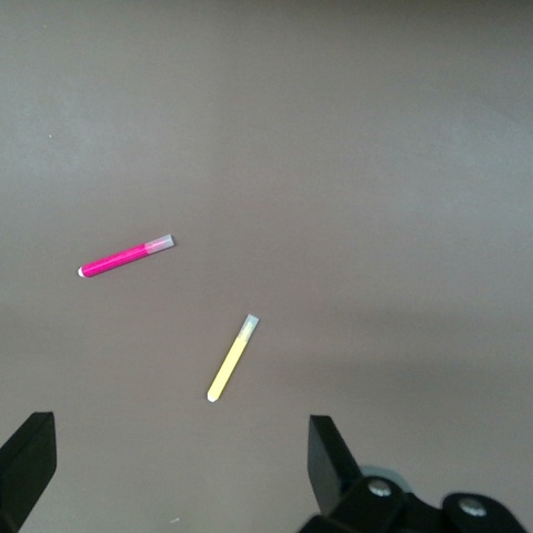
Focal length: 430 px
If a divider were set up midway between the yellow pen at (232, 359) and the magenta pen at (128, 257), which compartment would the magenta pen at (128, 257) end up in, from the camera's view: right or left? Left.
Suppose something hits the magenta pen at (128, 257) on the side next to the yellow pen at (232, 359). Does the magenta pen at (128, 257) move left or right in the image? Left.
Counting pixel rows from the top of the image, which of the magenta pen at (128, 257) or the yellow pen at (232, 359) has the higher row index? The yellow pen.
